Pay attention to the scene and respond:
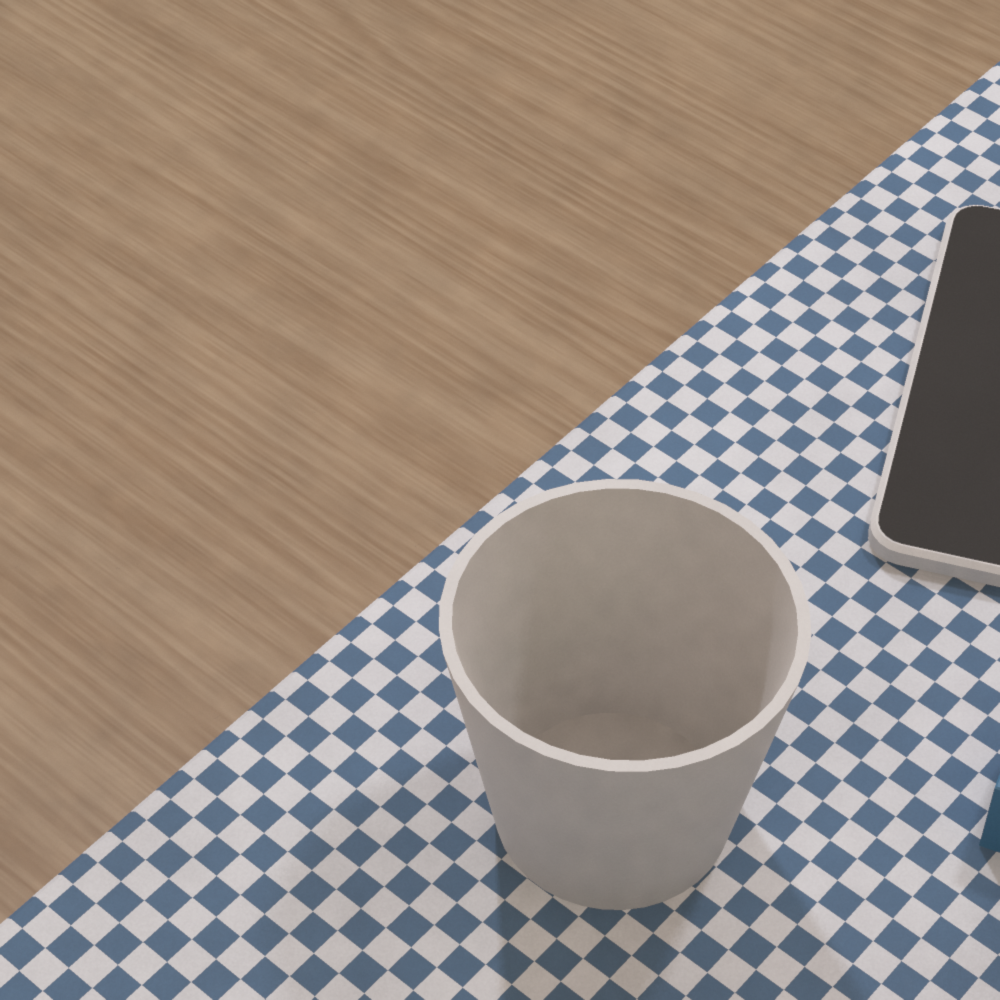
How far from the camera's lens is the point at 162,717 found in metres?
1.70

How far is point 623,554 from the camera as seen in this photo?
0.61 m

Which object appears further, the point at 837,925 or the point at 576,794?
the point at 837,925

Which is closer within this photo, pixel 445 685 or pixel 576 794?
pixel 576 794

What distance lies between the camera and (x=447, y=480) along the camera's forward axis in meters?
1.84

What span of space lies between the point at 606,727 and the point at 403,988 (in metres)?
0.09

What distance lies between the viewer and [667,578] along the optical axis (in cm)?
60.9

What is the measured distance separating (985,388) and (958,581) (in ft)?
0.22

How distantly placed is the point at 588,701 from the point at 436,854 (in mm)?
57

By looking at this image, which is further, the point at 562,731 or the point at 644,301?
the point at 644,301

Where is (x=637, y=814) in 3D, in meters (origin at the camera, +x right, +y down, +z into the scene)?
(0.031, 0.071, 0.559)

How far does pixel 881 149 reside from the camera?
208.7cm

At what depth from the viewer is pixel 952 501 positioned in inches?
26.92

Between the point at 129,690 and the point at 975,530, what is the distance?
111.2 centimetres

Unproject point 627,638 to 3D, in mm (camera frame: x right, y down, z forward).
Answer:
(32, 35, 625)

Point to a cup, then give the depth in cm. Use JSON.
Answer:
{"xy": [621, 674], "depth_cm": 63.3}

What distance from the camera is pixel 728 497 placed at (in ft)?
2.28

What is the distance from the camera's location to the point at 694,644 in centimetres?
61.7
